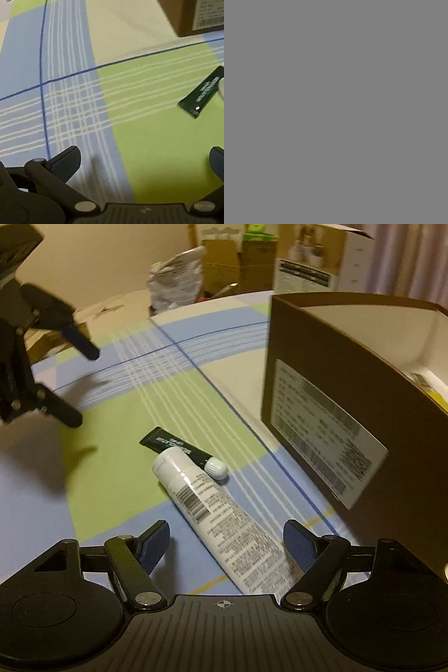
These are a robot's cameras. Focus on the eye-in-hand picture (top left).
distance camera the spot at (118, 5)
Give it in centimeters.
It's about 27.2 cm away.
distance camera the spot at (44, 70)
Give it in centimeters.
It's about 24.2 cm away.
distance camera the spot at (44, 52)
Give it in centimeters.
It's about 25.5 cm away.
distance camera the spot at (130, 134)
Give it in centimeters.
It's about 19.4 cm away.
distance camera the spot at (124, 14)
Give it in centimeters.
It's about 26.3 cm away.
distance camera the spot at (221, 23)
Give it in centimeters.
It's about 21.5 cm away.
